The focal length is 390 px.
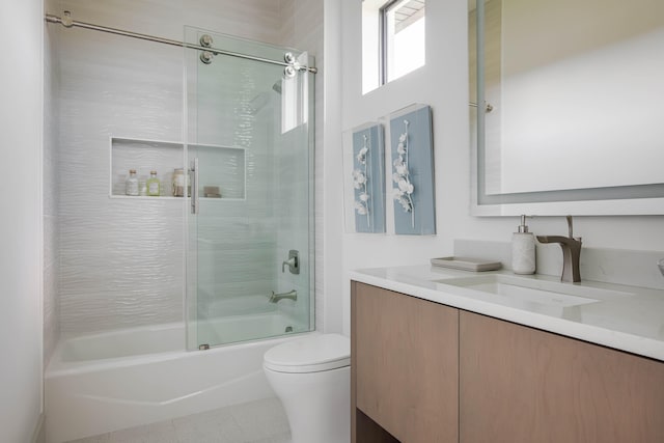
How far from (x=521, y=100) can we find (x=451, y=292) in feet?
2.56

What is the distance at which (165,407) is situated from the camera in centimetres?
205

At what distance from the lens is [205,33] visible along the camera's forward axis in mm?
2184

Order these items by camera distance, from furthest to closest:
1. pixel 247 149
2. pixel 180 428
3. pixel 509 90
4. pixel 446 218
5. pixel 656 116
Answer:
pixel 247 149 → pixel 180 428 → pixel 446 218 → pixel 509 90 → pixel 656 116

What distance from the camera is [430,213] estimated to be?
5.58 feet

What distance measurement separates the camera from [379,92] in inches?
81.7

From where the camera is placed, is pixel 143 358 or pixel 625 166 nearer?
pixel 625 166

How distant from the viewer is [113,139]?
2682 millimetres

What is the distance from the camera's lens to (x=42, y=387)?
1.77m

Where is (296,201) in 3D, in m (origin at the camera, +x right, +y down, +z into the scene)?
(-0.23, -0.13, 2.51)

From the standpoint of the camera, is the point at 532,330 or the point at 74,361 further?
the point at 74,361

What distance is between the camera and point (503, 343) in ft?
2.74

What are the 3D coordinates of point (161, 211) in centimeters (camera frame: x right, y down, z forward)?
(-123, -7, 280)

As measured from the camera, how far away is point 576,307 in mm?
797

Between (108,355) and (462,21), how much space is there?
2809 mm

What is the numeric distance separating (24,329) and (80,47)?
77.9 inches

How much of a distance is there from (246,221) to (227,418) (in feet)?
3.55

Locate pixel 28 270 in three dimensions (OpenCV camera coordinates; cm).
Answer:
(-124, 20, 159)

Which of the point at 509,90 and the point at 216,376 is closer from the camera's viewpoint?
the point at 509,90

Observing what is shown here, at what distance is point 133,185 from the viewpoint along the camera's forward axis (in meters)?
2.71

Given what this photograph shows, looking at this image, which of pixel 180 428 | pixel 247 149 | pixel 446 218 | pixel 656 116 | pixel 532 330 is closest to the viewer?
pixel 532 330

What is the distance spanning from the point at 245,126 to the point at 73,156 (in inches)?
47.8

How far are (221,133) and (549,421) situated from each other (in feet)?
6.69
